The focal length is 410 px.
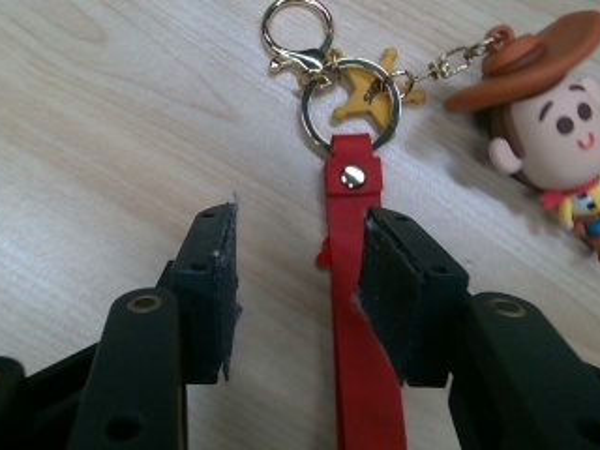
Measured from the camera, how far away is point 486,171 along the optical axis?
136 millimetres

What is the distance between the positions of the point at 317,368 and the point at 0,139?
0.119 meters

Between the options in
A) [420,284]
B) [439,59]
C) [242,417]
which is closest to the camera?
[420,284]

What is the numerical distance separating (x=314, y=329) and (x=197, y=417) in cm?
4.2

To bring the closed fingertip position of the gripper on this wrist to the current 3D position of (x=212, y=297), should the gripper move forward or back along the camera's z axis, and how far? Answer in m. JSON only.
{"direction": "back", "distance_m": 0.040}

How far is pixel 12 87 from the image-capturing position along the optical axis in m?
0.119

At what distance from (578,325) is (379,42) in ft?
0.359

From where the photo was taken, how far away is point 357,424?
0.103 m

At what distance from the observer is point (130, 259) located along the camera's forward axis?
0.118 m

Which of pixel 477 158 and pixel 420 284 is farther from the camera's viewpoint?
pixel 477 158

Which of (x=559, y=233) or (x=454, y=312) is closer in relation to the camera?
(x=454, y=312)

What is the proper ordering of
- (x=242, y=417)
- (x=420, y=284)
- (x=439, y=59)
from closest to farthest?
(x=420, y=284), (x=242, y=417), (x=439, y=59)

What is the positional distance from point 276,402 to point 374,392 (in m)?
0.031

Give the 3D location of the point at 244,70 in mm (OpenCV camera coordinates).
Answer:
(-18, -49, 129)

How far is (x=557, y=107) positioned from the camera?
0.372 feet

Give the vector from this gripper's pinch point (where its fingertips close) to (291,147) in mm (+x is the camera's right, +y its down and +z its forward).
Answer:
(-2, -31, 15)

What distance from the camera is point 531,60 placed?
11.3 centimetres

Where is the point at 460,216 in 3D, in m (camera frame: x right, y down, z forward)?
(0.050, -0.003, 0.133)

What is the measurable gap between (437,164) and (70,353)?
4.95 inches

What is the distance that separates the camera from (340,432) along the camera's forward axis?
0.116m

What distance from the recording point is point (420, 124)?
13.4 centimetres

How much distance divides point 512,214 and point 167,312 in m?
0.114

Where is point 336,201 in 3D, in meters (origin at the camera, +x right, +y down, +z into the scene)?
(0.011, -0.007, 0.123)

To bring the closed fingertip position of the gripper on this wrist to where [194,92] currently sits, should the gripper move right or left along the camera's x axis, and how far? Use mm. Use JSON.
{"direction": "left", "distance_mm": 33}

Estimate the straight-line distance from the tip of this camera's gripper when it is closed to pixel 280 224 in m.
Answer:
0.015

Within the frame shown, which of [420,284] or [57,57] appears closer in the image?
[420,284]

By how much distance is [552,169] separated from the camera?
0.120 m
